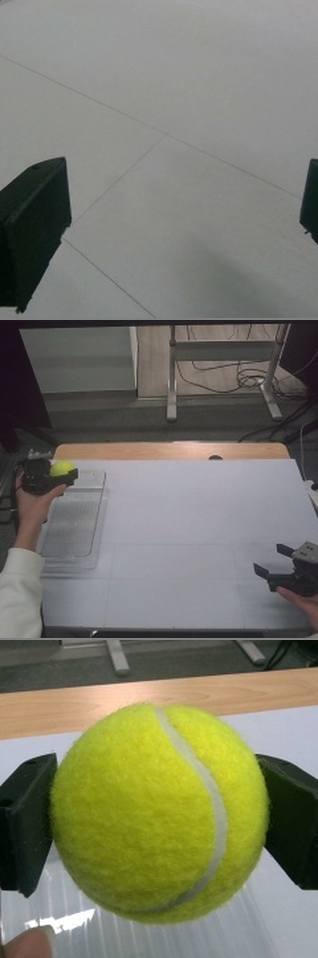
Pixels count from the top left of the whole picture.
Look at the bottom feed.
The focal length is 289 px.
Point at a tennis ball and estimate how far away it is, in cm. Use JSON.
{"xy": [158, 812], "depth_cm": 7.3}
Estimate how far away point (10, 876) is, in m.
0.081
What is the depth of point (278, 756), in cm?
29.4
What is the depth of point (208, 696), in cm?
37.6
